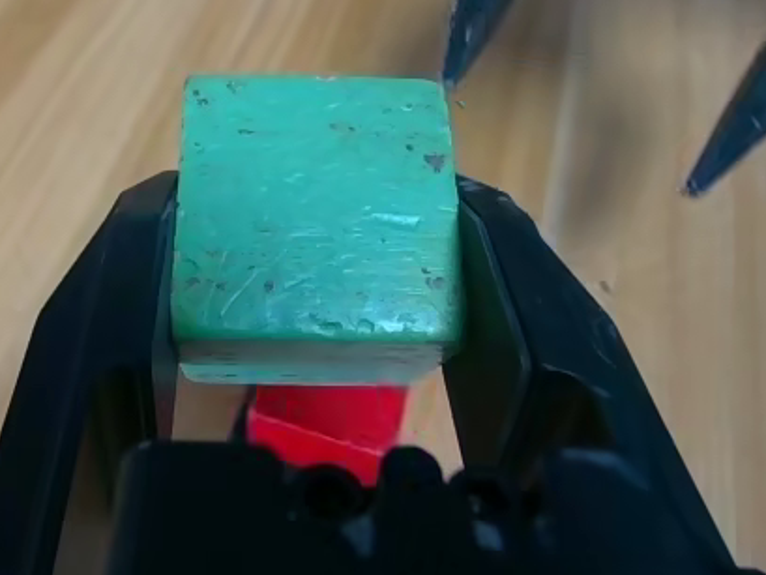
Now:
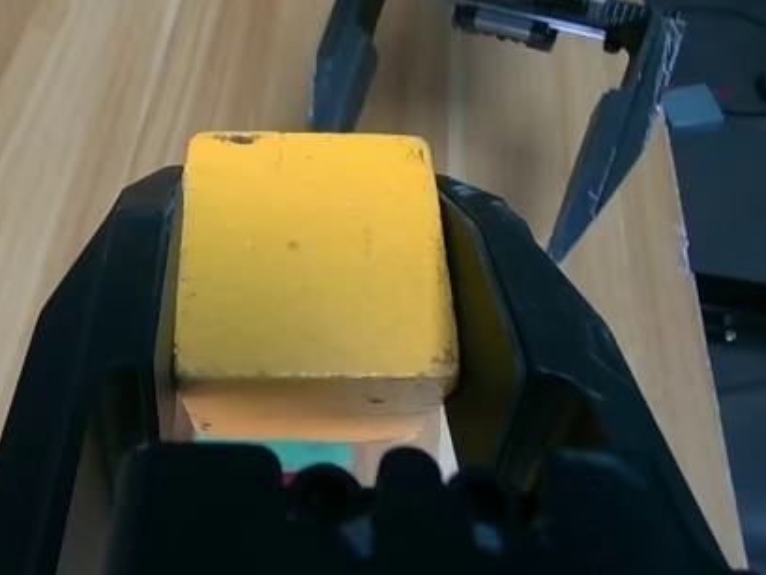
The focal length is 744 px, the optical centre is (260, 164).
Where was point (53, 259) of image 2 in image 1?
[121, 163]
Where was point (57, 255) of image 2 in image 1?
[125, 160]
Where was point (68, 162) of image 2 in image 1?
[152, 71]
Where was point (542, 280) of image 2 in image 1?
on the gripper
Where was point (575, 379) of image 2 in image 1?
on the gripper
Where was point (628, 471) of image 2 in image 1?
on the gripper
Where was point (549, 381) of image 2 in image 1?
on the gripper
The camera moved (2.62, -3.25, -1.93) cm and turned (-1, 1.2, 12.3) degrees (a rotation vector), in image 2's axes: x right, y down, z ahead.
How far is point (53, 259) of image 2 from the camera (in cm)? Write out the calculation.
Same point in image 1: (121, 163)
Lens distortion: small
With the camera's turn undone = (121, 163) rotated by (1, -1.2, -12.3) degrees = (107, 182)
Shift in y = 182 - 259 = -77 px
Pixels from centre = 182 - 164 = 18 px
Depth = (focal length · move down - pixels from centre · move ahead) / shift = (744 · (-3.25) - 18 · (-1.93)) / (-77) = (-2418 - (-34.74)) / (-77) = -2383.26 / (-77) = 31.0 cm
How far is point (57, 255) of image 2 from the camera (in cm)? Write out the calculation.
Same point in image 1: (125, 160)
Lens distortion: small
With the camera's turn undone = (125, 160) rotated by (1, -1.2, -12.3) degrees = (110, 178)
Shift in y = 178 - 255 = -77 px
Pixels from centre = 178 - 164 = 14 px
Depth = (focal length · move down - pixels from centre · move ahead) / shift = (744 · (-3.25) - 14 · (-1.93)) / (-77) = (-2418 - (-27.02)) / (-77) = -2390.98 / (-77) = 31.1 cm
